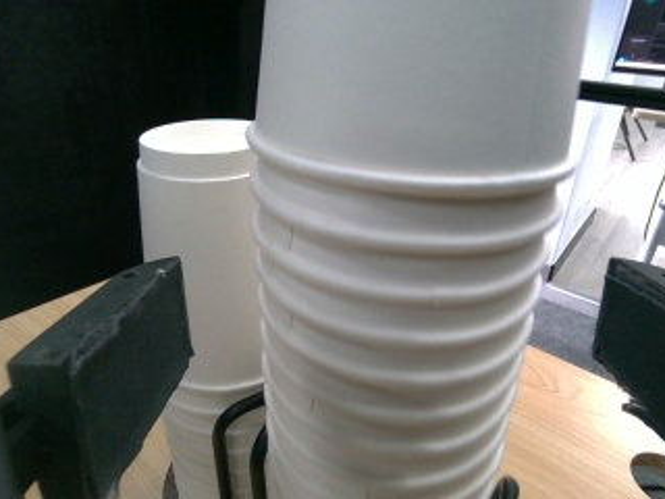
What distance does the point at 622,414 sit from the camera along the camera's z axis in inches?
14.47

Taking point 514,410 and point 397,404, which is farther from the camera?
point 514,410

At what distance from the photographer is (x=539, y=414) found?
36.6 centimetres

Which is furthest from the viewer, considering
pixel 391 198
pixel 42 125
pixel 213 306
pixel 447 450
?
pixel 42 125

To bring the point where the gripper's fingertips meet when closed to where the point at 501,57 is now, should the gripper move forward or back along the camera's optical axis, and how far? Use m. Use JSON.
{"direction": "back", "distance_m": 0.026}

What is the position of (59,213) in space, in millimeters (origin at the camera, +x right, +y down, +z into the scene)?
(-675, -90, 1140)

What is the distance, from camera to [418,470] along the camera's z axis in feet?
0.40

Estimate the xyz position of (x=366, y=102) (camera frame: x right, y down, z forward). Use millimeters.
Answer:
(7, -29, 89)

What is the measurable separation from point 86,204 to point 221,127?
44.54 inches

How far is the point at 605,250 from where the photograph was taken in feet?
6.35

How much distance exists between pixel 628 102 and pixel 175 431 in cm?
104.2

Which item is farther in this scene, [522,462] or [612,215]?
[612,215]

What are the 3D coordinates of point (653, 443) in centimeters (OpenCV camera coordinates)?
(25.2, 15.3, 34.2)

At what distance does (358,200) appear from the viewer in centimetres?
9.5

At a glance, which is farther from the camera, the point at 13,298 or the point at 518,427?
the point at 13,298

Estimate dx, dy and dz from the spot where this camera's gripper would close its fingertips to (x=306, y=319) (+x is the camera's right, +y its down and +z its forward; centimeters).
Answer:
(-2.0, 1.1, 0.0)

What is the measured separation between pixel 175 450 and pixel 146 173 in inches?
6.14

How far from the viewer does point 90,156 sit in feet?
3.75

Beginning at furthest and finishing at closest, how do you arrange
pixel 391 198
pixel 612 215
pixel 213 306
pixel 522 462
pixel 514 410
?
pixel 612 215, pixel 514 410, pixel 522 462, pixel 213 306, pixel 391 198

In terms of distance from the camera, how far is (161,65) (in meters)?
1.18

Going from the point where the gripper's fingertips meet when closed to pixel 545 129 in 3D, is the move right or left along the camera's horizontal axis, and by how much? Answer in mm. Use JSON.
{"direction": "right", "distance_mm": 33}

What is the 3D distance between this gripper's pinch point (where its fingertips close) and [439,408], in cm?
3.7

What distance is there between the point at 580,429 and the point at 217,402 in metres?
0.30

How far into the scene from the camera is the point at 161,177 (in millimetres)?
178

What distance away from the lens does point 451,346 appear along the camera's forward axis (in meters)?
0.10

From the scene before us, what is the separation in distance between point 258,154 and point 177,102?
4.142ft

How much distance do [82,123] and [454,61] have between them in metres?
1.23
